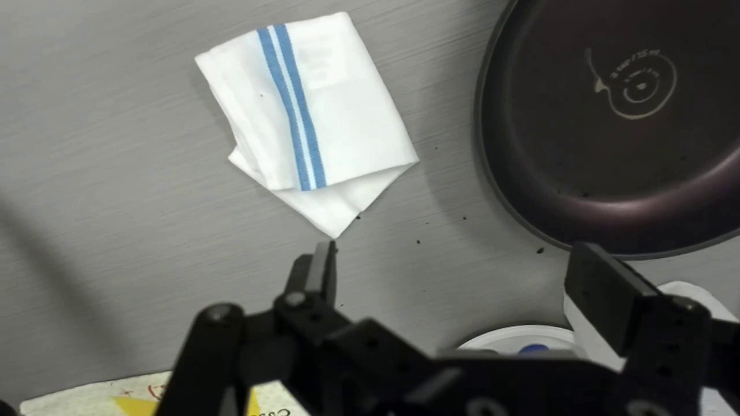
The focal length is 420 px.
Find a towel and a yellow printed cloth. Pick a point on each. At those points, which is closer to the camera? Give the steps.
Towel: pixel (325, 151), depth ~ 38.5 cm
Yellow printed cloth: pixel (127, 396), depth ~ 61.4 cm
Depths: 38.5 < 61.4
Answer: towel
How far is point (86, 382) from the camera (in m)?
0.617
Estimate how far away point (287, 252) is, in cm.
49.2
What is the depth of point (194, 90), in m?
0.407
